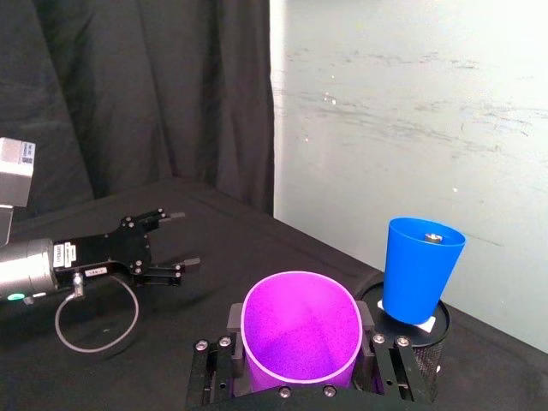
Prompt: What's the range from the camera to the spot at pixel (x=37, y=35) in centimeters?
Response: 61.1 cm

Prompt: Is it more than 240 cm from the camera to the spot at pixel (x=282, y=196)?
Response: no

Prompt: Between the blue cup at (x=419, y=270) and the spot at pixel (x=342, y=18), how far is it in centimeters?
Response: 67.1 cm

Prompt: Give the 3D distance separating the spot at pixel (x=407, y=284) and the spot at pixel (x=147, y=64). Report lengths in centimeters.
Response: 71.8 cm

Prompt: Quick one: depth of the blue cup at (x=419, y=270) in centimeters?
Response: 27.4 cm

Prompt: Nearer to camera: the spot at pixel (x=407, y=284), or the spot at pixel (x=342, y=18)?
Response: the spot at pixel (x=407, y=284)

